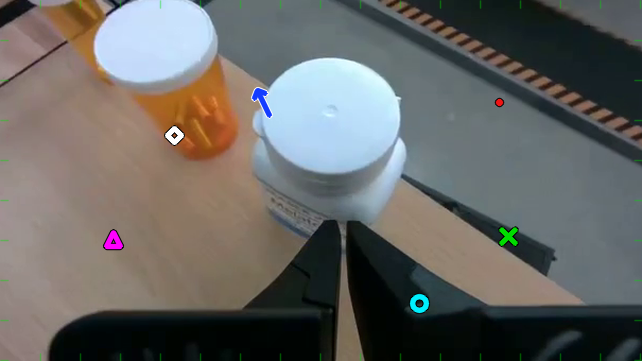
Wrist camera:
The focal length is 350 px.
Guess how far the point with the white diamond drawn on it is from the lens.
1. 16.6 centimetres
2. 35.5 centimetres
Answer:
1. 16.6 centimetres
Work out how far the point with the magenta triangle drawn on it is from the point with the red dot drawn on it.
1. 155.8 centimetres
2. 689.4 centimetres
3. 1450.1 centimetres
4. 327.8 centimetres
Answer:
1. 155.8 centimetres
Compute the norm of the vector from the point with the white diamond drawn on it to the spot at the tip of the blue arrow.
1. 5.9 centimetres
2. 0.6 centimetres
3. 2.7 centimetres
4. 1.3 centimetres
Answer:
1. 5.9 centimetres
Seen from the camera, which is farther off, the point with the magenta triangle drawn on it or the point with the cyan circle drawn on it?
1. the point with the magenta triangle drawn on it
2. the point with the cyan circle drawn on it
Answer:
1. the point with the magenta triangle drawn on it
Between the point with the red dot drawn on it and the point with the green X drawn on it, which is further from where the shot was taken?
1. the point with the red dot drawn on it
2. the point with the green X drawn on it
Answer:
1. the point with the red dot drawn on it
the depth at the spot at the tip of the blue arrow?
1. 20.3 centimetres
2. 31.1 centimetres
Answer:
1. 20.3 centimetres
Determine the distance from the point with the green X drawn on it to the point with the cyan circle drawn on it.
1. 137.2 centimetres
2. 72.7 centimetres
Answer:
2. 72.7 centimetres
